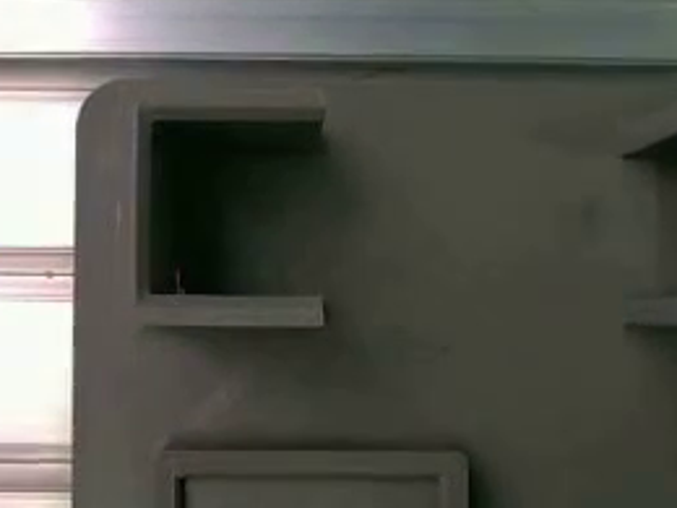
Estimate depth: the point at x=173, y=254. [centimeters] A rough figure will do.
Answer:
19cm
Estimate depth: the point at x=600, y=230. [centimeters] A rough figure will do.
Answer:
21cm
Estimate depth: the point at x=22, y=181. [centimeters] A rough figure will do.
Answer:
21cm
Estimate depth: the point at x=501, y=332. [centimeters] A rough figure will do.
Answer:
21cm
